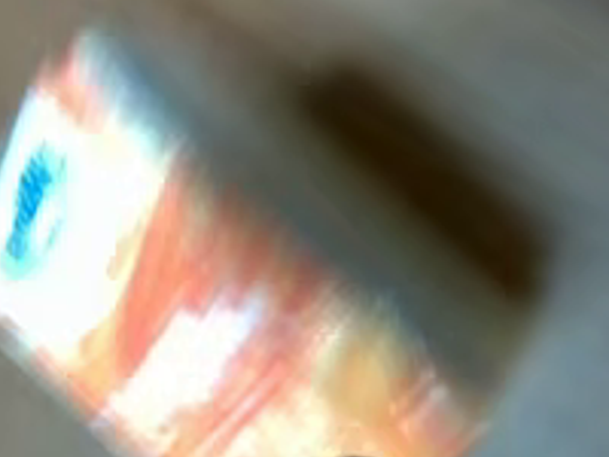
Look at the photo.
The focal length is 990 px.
Depth to point (327,452), please. A rough figure will do. Write numbers in words.
=> Thirteen centimetres
Give me the depth of point (175,150). A rough figure will do. Write numbers in words.
=> Thirteen centimetres
In three-dimensional space, how far apart are point (175,150) and point (345,379)? A rough figure will do. Write numbers in words.
=> Four centimetres
What's the camera's distance to point (397,418)? A rough figure will do. Write numbers in words.
=> Thirteen centimetres
Depth of point (379,123) from the viewer? A rough figure will do. Write numbers in words.
=> Fourteen centimetres
So how far away from us is point (275,388) in this picture? A rough figure will do. Write numbers in words.
=> Thirteen centimetres
